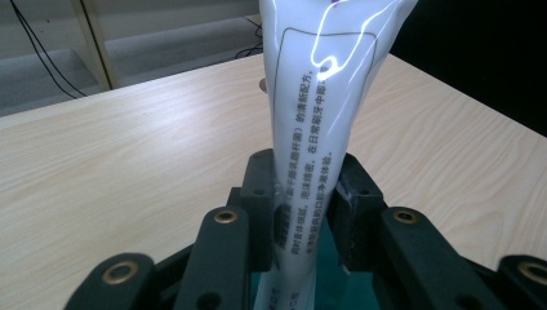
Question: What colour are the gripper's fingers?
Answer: The gripper's fingers are black.

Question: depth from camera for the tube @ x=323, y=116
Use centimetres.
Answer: I'd say 7.6 cm.

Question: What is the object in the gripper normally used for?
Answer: It looks like a toothpaste tube, which is normally used for cleaning teeth.

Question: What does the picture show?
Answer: A black gripper holds a white tube with printed Chinese text above a light wood-grain surface, with some thin dark cables in the background.

